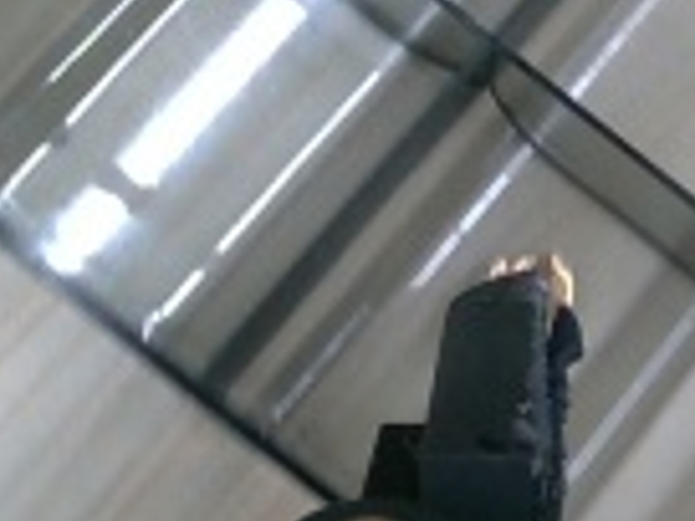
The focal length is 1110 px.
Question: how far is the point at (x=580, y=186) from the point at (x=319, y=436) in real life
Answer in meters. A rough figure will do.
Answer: My estimate is 0.06 m.

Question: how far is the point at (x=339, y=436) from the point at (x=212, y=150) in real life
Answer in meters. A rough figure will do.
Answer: My estimate is 0.05 m.

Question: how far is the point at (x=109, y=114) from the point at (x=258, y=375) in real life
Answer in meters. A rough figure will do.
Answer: My estimate is 0.05 m.

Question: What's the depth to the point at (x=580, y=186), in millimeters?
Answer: Around 177 mm.

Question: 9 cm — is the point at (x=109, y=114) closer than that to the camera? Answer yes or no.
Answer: No.

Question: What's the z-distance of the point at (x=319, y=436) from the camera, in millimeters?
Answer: About 172 mm from the camera.

